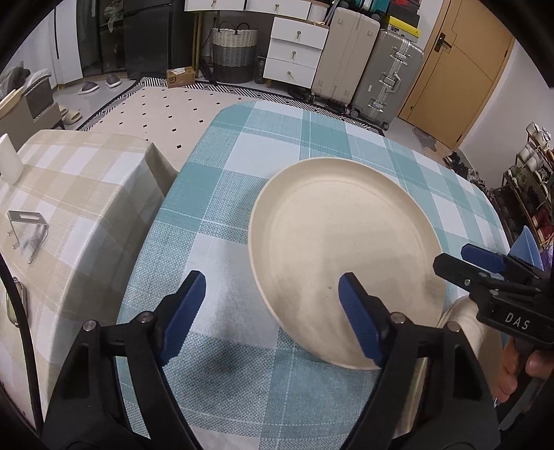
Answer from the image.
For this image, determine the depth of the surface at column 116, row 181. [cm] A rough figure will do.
28

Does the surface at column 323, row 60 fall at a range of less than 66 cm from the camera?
no

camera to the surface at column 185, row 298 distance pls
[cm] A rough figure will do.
8

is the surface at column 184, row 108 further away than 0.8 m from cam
yes

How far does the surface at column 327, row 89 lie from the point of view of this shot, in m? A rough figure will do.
1.27

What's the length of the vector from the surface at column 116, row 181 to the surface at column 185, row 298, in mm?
306

